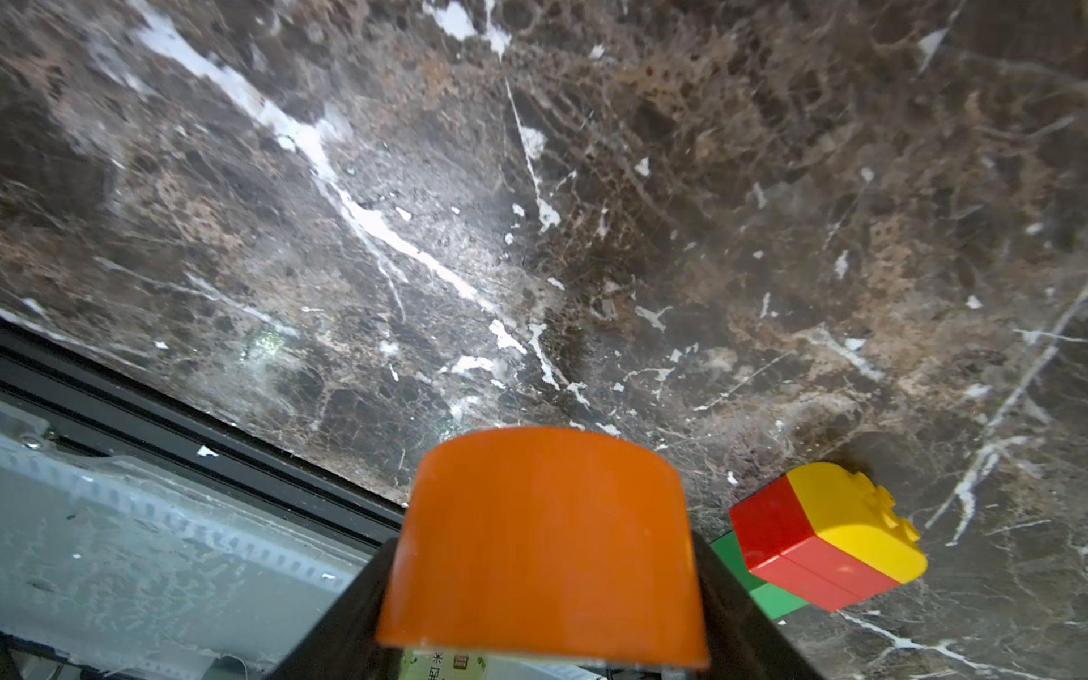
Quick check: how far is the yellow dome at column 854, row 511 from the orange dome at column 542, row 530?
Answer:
17.9 centimeters
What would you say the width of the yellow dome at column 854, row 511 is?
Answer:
3.6 centimeters
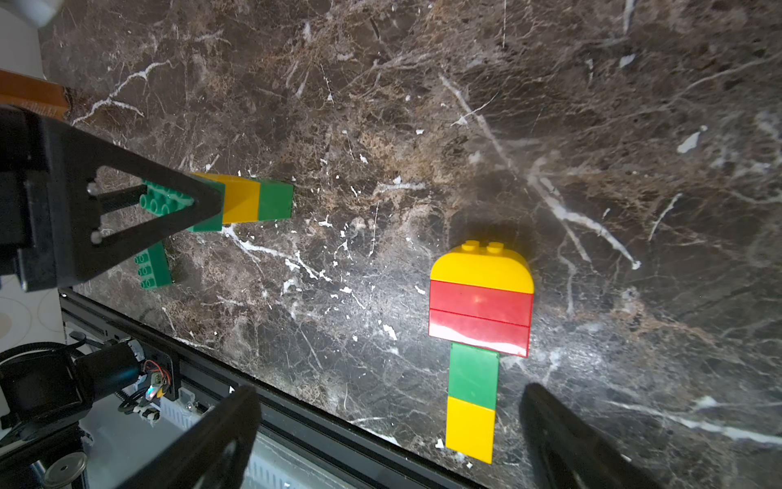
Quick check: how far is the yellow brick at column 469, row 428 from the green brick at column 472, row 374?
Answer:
3.8 centimeters
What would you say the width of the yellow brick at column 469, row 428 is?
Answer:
3.2 centimeters
